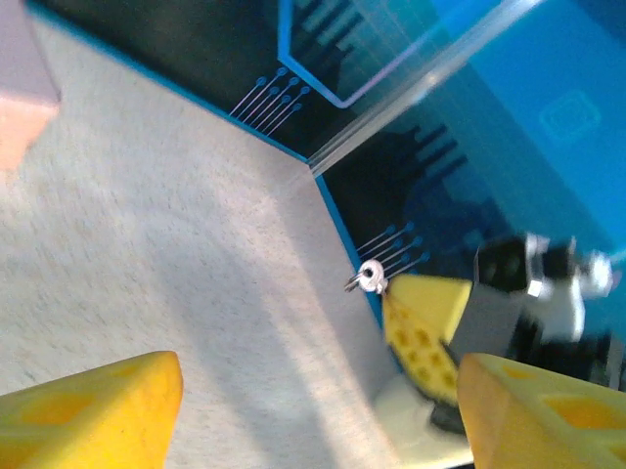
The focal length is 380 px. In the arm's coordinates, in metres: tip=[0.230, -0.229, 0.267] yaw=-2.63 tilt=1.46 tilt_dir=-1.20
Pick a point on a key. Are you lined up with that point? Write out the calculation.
Key: at (371, 278)
Spot straight below the gripper: below the picture
Offset right in the picture ≈ 0.058 m
Offset up in the picture ≈ 0.088 m
Picture right, in the arm's axes = (cos(yaw), sin(yaw)) = (cos(-2.63), sin(-2.63)) = (-0.872, -0.490)
Picture up, in the arm's axes = (-sin(yaw), cos(yaw)) = (0.490, -0.872)
Move = offset right * picture right + offset up * picture up = 0.058 * (-0.872, -0.490) + 0.088 * (0.490, -0.872) = (-0.007, -0.105) m
Target = tip + move = (0.230, -0.229) + (-0.007, -0.105) = (0.223, -0.334) m
Distance to move = sqrt((-0.007)^2 + (-0.105)^2) = 0.105 m
Lined up (within 0.02 m)? 0.105 >= 0.02, so no
